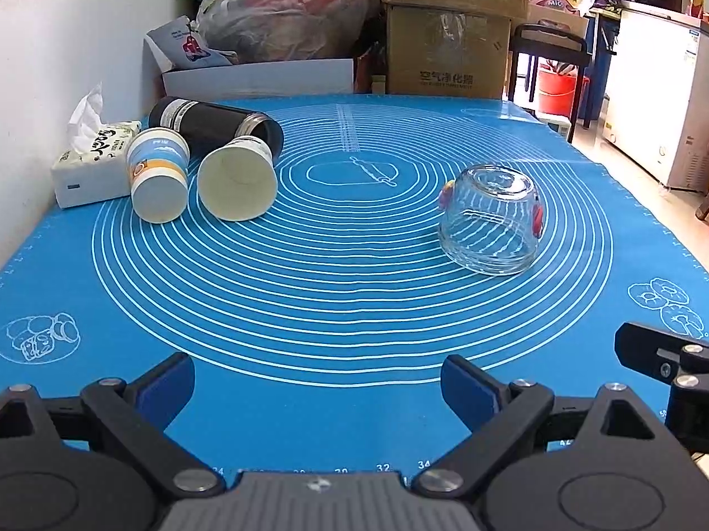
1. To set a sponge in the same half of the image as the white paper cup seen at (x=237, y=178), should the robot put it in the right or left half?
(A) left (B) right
(A) left
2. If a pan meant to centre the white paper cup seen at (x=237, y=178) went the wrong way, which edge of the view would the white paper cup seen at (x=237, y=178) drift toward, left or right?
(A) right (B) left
(B) left
